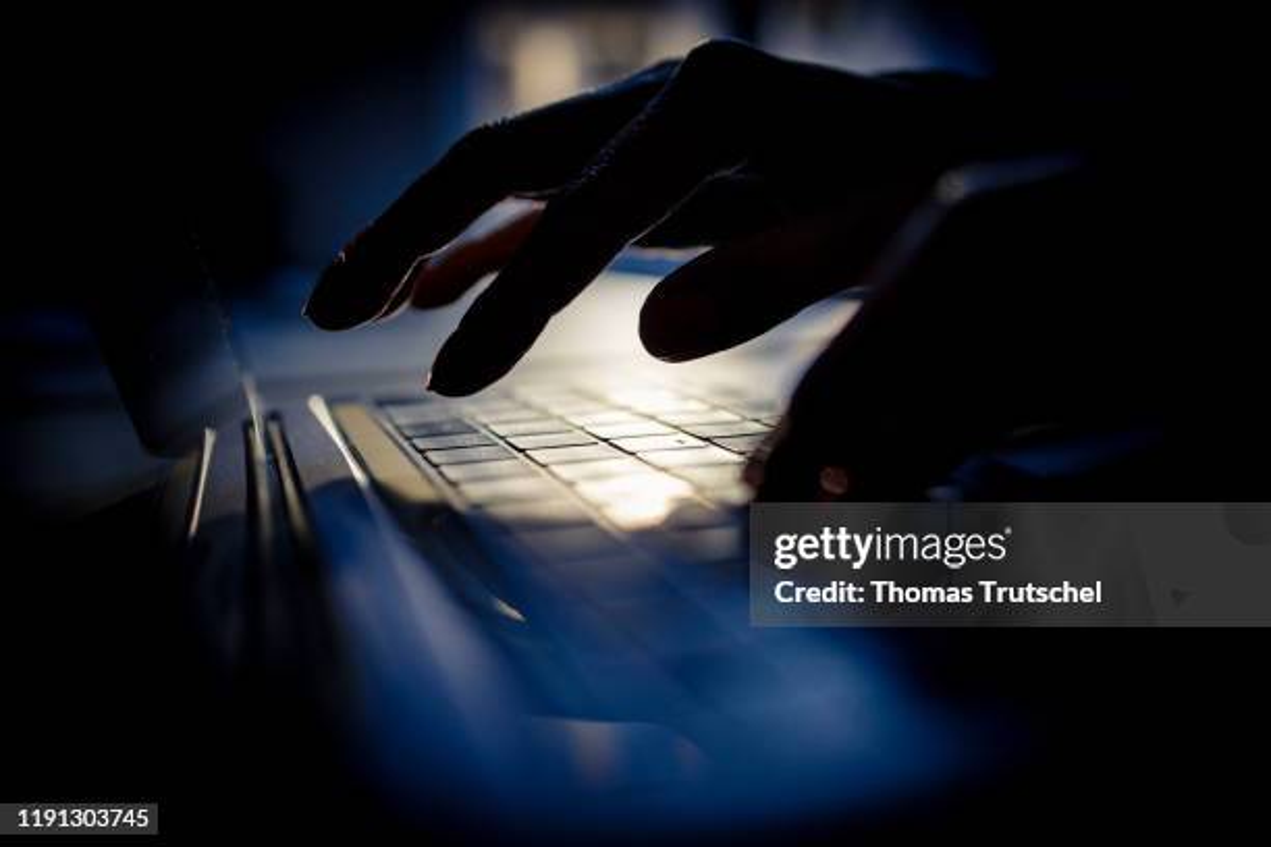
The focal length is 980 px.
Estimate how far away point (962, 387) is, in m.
0.265
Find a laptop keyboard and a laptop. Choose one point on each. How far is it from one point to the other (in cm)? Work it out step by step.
Laptop keyboard: at (590, 466), depth ≈ 30.2 cm
Laptop: at (516, 567), depth ≈ 23.0 cm
Difference in the image plane ≈ 2.5 cm
Depth difference = 30.2 - 23.0 = 7.2 cm
Distance = √(difference in the image plane² + depth difference²) = √(2.5² + 7.2²) = 7.6 cm
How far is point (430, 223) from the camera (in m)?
0.378
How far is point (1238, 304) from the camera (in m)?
0.295
